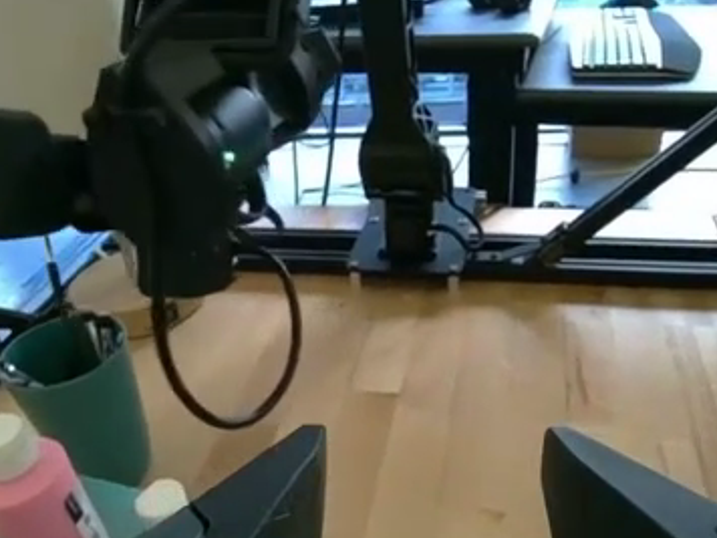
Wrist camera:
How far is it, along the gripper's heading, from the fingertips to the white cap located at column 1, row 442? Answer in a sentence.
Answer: To be level with the white cap located at column 1, row 442, the gripper must still advance 0.182 metres.
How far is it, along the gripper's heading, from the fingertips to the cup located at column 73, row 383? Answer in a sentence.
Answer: To be level with the cup located at column 73, row 383, the gripper must still advance 0.287 metres.
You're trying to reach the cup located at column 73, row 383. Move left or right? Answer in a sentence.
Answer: Relative to the gripper, the cup located at column 73, row 383 is on the left.
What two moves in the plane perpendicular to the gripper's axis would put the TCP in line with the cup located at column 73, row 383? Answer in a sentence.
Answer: The sideways and vertical offset from the gripper's axis to the cup located at column 73, row 383 is 0.204 metres left and 0.113 metres down.
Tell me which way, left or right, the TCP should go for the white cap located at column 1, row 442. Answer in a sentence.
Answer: To center on the white cap located at column 1, row 442, the arm must translate left.
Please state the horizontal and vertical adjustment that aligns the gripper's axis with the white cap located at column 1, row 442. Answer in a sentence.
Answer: The in-plane displacement from the gripper axis to the white cap located at column 1, row 442 amounts to 0.192 metres left and 0.098 metres down.
